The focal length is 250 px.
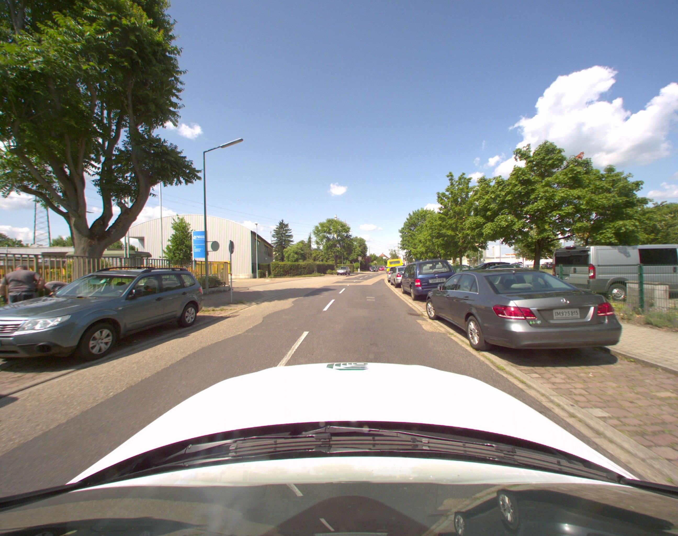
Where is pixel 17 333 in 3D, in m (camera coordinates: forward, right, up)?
(4.00, -5.15, -1.04)

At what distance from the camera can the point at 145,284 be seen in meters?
6.50

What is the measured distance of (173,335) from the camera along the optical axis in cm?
624

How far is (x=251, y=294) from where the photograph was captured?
1460 centimetres

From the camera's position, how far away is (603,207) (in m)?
10.8

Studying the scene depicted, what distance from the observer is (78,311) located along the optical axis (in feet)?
14.8

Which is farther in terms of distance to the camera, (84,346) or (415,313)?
(415,313)

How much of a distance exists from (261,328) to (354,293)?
786 cm

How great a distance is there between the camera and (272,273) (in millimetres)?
39943

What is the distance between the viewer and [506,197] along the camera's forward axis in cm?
1152

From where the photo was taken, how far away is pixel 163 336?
20.3ft

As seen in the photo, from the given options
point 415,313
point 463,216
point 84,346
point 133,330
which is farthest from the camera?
point 463,216

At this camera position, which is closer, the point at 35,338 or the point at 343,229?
the point at 35,338

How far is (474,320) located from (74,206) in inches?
535

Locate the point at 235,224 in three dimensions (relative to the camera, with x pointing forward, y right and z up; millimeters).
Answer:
(37944, -16227, 6177)

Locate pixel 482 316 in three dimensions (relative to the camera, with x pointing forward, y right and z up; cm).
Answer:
(446, 243, -86)

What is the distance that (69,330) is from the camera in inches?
168

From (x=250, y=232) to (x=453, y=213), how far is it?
1151 inches

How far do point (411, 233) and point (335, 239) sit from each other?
1697cm

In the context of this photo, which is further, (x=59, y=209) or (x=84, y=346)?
(x=59, y=209)

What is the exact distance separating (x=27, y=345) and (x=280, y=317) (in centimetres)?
479

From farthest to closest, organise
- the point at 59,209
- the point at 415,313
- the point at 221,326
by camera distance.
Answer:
the point at 59,209 → the point at 415,313 → the point at 221,326

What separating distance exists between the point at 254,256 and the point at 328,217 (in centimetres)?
2120
